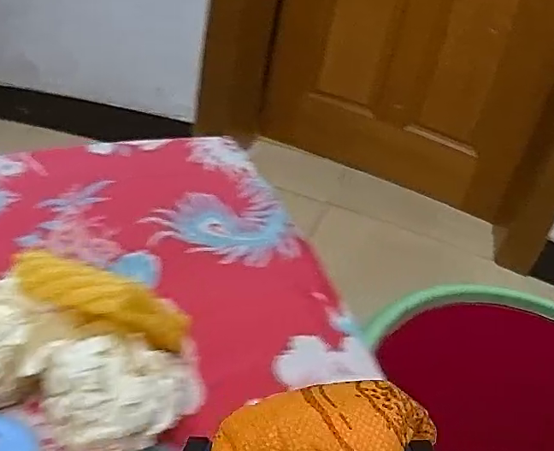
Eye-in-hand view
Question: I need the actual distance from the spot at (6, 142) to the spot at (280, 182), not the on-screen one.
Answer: A straight line from the spot at (6, 142) to the spot at (280, 182) would be 87.7 cm long.

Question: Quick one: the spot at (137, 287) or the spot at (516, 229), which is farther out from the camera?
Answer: Of the spot at (516, 229) and the spot at (137, 287), the one sitting further away is the spot at (516, 229).

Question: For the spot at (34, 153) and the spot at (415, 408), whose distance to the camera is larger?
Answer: Of the spot at (34, 153) and the spot at (415, 408), the camera is farther from the spot at (34, 153).

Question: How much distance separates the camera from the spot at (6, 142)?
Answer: Measured from the camera, the spot at (6, 142) is 150.5 cm away.

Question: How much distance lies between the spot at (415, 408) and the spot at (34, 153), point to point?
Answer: The Euclidean distance from the spot at (415, 408) to the spot at (34, 153) measures 37.0 cm.

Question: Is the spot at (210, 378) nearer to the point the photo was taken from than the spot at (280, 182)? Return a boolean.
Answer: True

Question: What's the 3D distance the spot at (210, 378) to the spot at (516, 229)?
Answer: The spot at (516, 229) lies at a distance from the spot at (210, 378) of about 123.1 cm.

